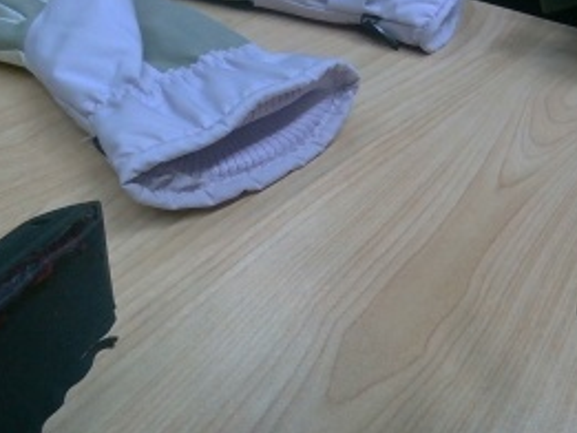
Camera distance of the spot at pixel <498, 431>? I'd say 12.9 cm.
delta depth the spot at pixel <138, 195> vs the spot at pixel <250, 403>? Depth difference is 4.0 cm.
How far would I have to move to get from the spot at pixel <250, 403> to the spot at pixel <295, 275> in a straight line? Around 4.8 cm.
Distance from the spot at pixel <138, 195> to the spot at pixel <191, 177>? Around 2.2 cm, point to point.
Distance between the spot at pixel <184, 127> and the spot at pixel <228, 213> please approx 3.7 cm
